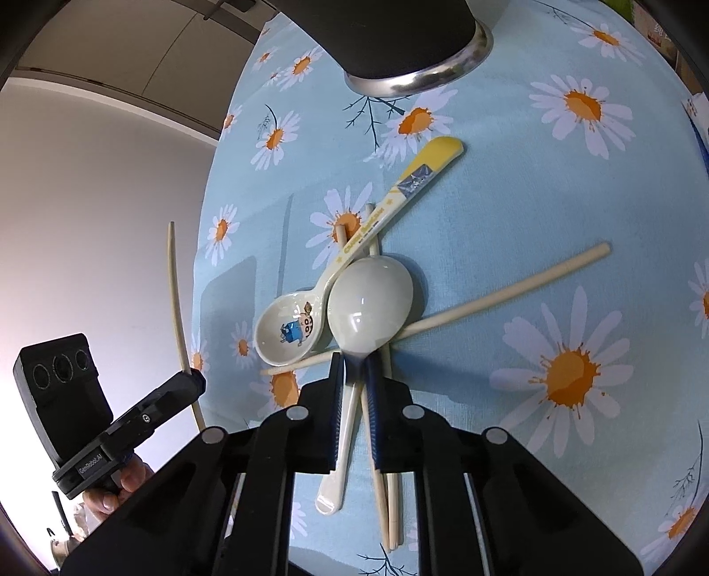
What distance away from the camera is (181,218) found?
116.7 centimetres

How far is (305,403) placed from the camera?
0.287 ft

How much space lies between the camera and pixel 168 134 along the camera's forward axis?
106.7cm

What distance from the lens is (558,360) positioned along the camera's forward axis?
0.083 metres

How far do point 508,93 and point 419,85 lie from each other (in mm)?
56

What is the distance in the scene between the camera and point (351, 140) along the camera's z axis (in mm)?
156

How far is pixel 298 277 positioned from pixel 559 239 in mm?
144

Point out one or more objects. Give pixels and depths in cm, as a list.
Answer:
- plain white spoon (370, 301): 11.6 cm
- cloth (487, 251): 10.5 cm
- cartoon-printed spoon (288, 332): 15.6 cm
- daisy-print tablecloth (553, 221): 8.8 cm

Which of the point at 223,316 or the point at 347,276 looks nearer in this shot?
the point at 347,276

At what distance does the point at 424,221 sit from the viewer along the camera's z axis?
123 millimetres

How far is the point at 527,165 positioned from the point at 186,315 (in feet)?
4.538

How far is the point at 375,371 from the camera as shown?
106 millimetres

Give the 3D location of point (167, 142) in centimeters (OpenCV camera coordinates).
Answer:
(-101.7, -84.4, 107.1)

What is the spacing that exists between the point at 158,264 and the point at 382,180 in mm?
1312

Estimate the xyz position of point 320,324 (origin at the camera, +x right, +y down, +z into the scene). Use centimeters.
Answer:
(-1.7, 1.6, 14.3)

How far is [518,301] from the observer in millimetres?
96

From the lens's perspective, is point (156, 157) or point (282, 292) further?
point (156, 157)

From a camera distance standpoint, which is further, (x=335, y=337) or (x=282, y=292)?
(x=282, y=292)
